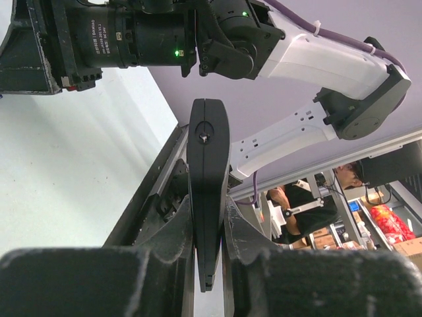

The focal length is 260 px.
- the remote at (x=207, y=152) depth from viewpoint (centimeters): 9
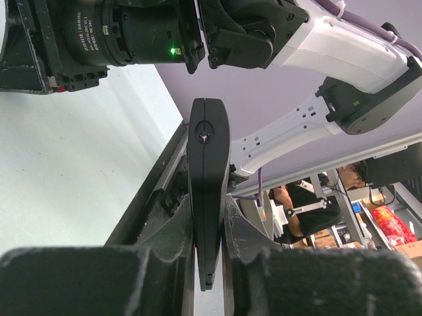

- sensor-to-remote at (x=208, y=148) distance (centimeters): 9
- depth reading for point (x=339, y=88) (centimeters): 37
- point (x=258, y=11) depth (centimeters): 20
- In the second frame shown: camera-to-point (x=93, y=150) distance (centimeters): 37
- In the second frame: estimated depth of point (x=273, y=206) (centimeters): 144
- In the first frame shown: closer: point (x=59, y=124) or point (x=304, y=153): point (x=59, y=124)
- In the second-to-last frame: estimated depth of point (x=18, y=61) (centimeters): 25
